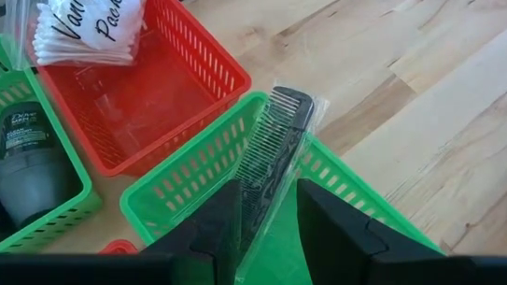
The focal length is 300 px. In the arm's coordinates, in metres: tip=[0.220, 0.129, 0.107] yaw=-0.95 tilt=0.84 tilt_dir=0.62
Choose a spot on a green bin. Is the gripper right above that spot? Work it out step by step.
Green bin: pixel (178, 186)
Going straight down, the gripper lands at: (260, 244)
Error right in the picture ≈ -0.055 m
Error up in the picture ≈ 0.032 m
Picture right, in the arm's axes = (cos(yaw), sin(yaw)) = (cos(-0.95), sin(-0.95)) = (0.582, -0.813)
Picture up, in the arm's axes = (-sin(yaw), cos(yaw)) = (0.813, 0.582)
Move = error right × picture right + error up × picture up = -0.055 × (0.582, -0.813) + 0.032 × (0.813, 0.582) = (-0.006, 0.063) m
Goal = tip + move = (0.220, 0.129) + (-0.006, 0.063) = (0.214, 0.192) m
Length of the move = √((-0.006)² + 0.063²) = 0.063 m
Lined up (within 0.02 m)? 0.063 ≥ 0.02, so no
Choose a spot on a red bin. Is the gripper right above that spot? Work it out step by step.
Red bin: pixel (160, 88)
Going straight down, the gripper lands at: (260, 244)
Error right in the picture ≈ -0.087 m
Error up in the picture ≈ 0.131 m
Picture right, in the arm's axes = (cos(yaw), sin(yaw)) = (cos(-0.95), sin(-0.95)) = (0.582, -0.813)
Picture up, in the arm's axes = (-sin(yaw), cos(yaw)) = (0.813, 0.582)
Move = error right × picture right + error up × picture up = -0.087 × (0.582, -0.813) + 0.131 × (0.813, 0.582) = (0.056, 0.147) m
Goal = tip + move = (0.220, 0.129) + (0.056, 0.147) = (0.276, 0.276) m
Length of the move = √(0.056² + 0.147²) = 0.157 m
Lined up (within 0.02 m)? 0.157 ≥ 0.02, so no
